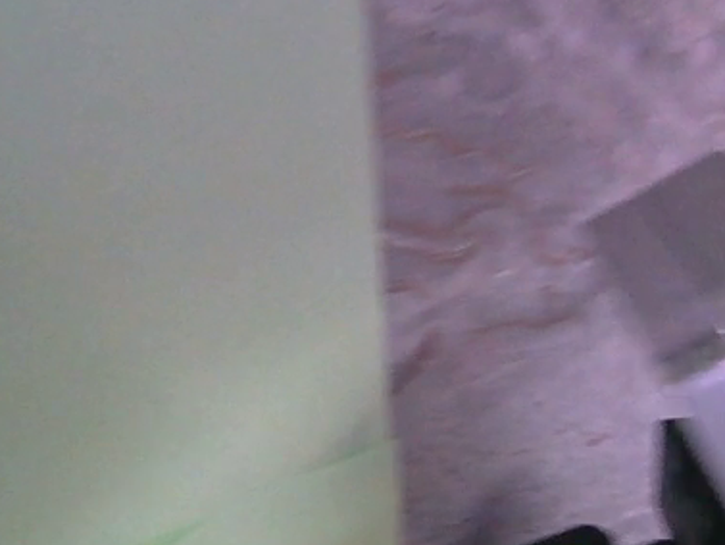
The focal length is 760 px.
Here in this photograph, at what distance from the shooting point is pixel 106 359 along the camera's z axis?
0.335 feet

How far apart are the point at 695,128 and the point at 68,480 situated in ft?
0.684

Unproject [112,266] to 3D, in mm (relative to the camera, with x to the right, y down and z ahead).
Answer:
(-34, -1, 101)

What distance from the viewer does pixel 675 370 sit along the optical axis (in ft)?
0.274

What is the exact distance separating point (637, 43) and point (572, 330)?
3.00 inches

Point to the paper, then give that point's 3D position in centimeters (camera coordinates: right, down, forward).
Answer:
(47, 247), at (-4.0, -0.3, 9.5)

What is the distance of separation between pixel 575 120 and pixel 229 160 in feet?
0.334

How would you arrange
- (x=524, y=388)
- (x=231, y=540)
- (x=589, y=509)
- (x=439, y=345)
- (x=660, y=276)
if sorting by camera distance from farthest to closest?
(x=589, y=509)
(x=524, y=388)
(x=439, y=345)
(x=231, y=540)
(x=660, y=276)

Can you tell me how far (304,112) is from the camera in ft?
0.405

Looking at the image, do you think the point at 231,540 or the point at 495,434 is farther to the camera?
the point at 495,434

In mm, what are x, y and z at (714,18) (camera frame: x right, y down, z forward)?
(105, -76, 236)

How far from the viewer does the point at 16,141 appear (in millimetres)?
91

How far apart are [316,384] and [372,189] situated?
0.036 meters

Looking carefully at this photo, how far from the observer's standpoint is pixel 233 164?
0.375 ft

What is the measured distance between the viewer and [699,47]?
231mm

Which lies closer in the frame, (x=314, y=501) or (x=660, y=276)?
(x=660, y=276)

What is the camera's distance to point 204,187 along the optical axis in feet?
0.364

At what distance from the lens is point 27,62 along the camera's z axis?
91 mm
